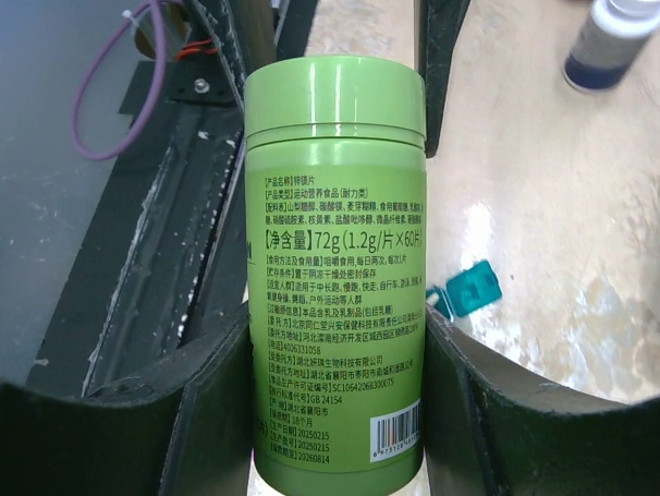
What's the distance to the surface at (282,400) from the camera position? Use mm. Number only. 102
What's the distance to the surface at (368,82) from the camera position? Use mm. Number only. 95
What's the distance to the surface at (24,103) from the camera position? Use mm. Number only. 442
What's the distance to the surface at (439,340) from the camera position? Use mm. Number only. 107
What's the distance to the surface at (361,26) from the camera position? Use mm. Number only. 430
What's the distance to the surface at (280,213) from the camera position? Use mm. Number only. 99
